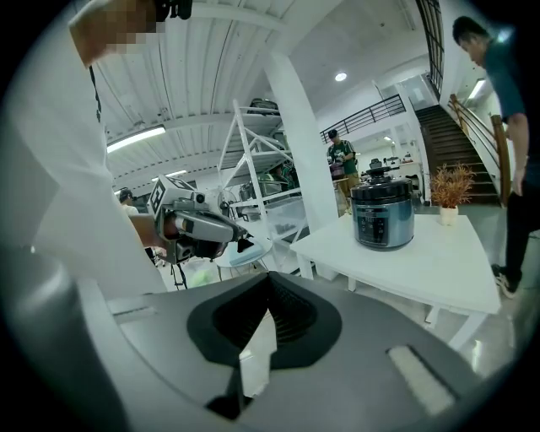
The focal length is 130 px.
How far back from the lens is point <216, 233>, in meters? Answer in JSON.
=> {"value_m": 0.182}
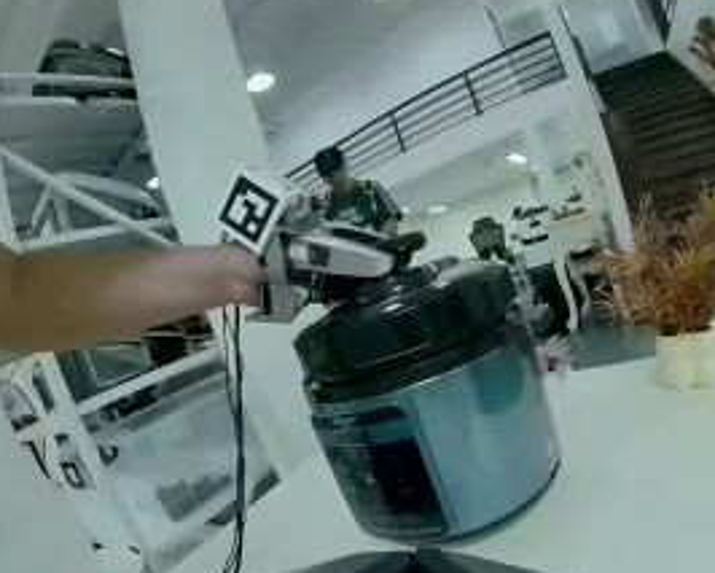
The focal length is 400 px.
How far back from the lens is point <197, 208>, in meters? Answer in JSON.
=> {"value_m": 1.133}
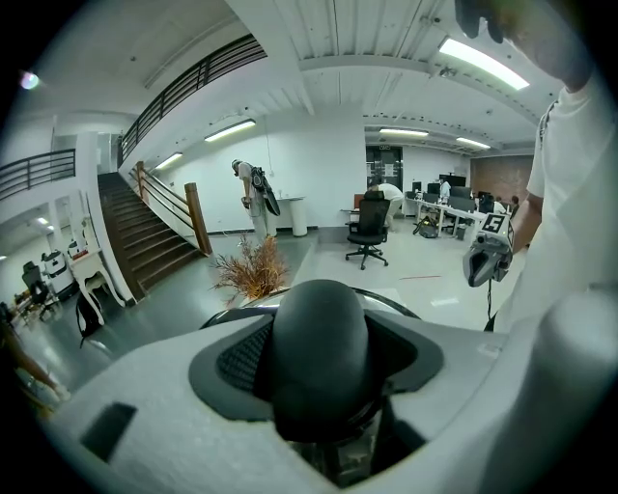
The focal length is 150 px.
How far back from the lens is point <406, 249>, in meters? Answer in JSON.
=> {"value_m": 2.533}
